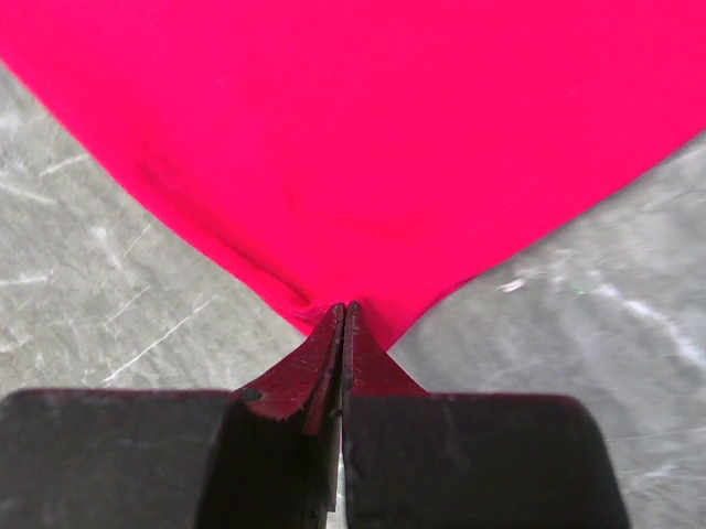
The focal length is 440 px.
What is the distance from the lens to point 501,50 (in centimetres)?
14.1

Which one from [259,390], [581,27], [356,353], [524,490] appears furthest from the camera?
[581,27]

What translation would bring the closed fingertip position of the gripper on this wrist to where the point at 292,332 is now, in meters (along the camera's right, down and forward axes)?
(-0.024, 0.012, 0.039)

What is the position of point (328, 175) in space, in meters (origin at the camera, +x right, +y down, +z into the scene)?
(-0.013, -0.033, 0.164)

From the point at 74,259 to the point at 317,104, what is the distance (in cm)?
14.5

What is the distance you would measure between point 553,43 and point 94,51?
178mm

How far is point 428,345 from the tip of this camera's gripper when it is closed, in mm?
43

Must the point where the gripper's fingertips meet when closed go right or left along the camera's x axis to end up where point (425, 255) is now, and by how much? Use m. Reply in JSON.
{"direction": "right", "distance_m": 0.029}

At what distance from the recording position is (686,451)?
0.158 metres

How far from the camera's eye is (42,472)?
30 millimetres

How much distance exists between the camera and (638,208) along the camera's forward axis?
0.144 meters

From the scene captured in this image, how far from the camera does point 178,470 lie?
30 millimetres

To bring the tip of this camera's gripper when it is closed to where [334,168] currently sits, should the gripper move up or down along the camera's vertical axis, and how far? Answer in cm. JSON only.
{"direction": "up", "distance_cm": 5.4}

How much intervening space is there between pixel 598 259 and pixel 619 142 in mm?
40

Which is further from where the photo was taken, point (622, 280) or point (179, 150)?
point (179, 150)

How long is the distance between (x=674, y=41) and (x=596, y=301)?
0.280ft

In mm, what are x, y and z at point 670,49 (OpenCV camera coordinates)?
(94, -65, 131)

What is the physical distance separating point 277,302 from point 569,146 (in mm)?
121

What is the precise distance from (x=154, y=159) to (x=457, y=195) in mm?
122

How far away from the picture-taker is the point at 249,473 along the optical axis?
0.040m

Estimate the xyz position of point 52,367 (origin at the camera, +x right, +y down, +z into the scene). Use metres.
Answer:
(-0.166, 0.056, 0.230)

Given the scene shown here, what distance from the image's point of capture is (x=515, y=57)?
0.141 meters

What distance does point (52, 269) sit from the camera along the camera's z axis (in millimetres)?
214

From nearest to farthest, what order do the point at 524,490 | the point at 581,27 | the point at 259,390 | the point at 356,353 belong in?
the point at 524,490, the point at 259,390, the point at 356,353, the point at 581,27

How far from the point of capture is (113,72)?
17.7 cm

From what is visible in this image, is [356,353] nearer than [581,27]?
Yes
